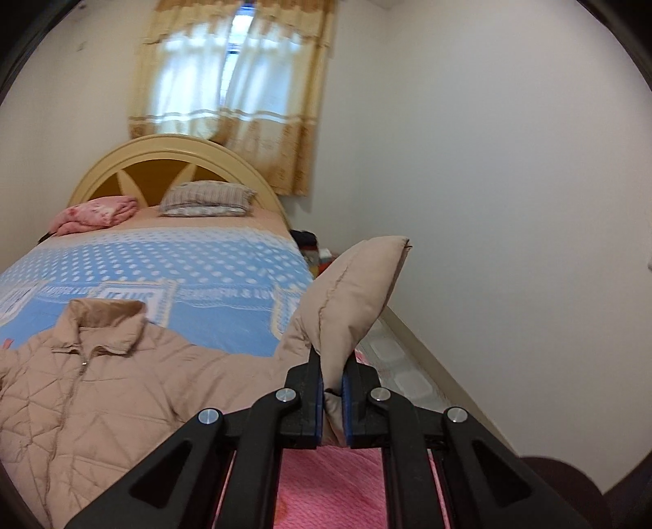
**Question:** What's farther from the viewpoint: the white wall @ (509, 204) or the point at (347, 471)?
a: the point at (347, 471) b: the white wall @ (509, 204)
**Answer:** b

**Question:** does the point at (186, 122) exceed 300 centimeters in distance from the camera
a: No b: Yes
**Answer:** a

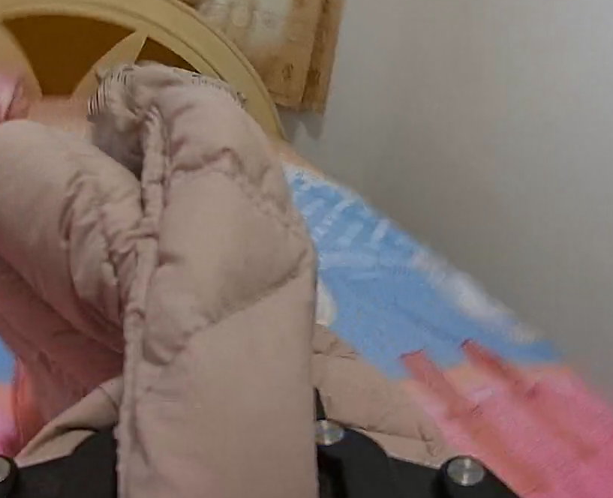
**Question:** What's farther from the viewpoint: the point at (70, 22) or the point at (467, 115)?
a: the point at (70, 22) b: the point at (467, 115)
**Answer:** b

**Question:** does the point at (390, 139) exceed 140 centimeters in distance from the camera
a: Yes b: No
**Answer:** a

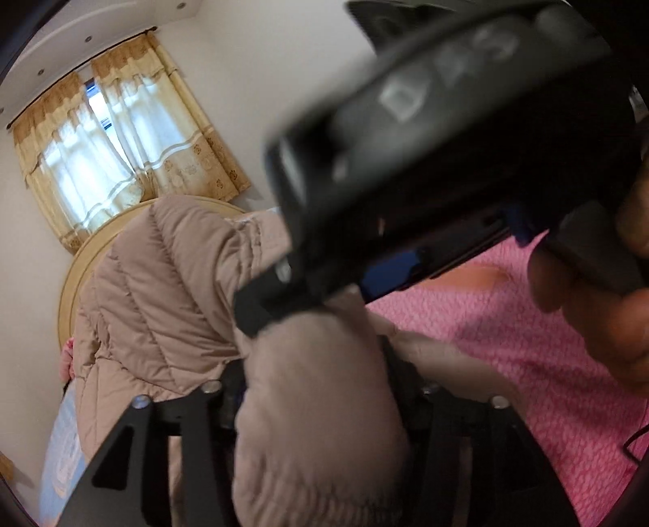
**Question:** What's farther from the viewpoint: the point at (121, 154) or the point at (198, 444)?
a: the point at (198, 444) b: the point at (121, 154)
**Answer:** b

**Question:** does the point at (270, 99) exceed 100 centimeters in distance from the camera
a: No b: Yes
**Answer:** b

